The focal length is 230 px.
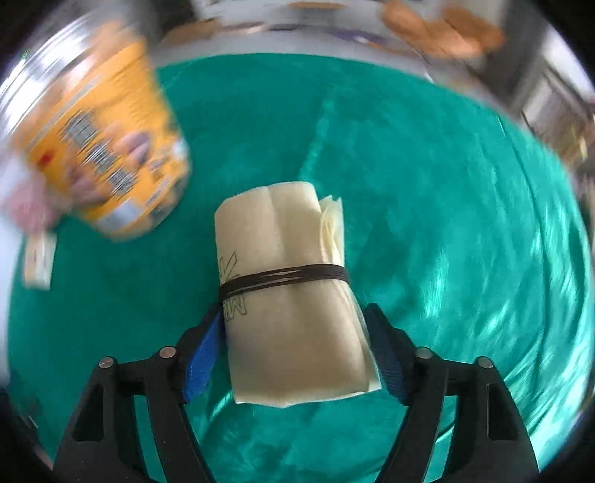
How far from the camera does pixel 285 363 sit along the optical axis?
9.2cm

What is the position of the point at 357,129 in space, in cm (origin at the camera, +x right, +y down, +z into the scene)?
(6.2, -11.5, 19.7)

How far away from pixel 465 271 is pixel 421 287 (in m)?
0.047

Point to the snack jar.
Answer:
(108, 141)

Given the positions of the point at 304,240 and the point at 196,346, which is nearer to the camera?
the point at 196,346

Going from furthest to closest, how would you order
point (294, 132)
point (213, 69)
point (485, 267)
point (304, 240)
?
point (213, 69), point (294, 132), point (485, 267), point (304, 240)

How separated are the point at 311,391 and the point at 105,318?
179 millimetres

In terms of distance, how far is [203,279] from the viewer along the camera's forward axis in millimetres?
151

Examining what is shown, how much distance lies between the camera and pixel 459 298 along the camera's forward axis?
0.137 meters

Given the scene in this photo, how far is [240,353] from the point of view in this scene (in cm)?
10.2

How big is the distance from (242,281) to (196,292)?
0.202 feet

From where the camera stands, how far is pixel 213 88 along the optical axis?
9.46 inches

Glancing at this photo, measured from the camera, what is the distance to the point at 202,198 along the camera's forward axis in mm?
176

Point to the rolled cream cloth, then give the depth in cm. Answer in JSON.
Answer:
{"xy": [293, 293], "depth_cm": 10.2}

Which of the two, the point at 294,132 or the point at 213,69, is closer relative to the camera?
the point at 294,132

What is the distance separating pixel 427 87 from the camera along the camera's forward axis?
0.760 ft

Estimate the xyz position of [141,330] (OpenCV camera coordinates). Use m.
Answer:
(-0.116, 0.064, 0.138)

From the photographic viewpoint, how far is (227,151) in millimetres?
194

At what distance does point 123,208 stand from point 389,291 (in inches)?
7.37
